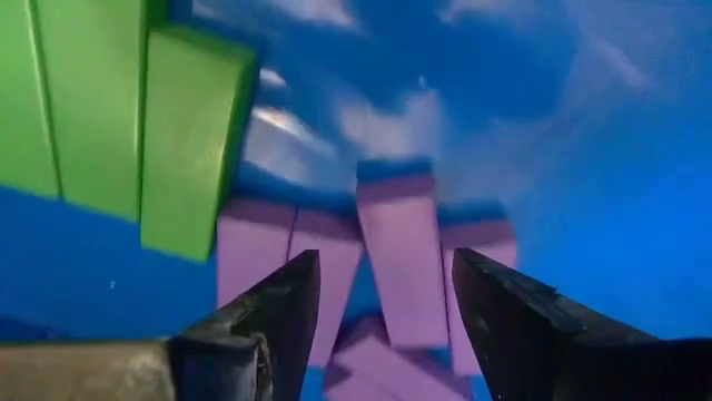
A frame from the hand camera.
[request] If you cut the picture in two and binned the half with the pink block seen at (487, 237), which half, right or left, did you bin?
[reply] right
[request] Laying a cloth over one half of the frame, right or left, which half leaves the pink block seen at (487, 237) uncovered?
[reply] left
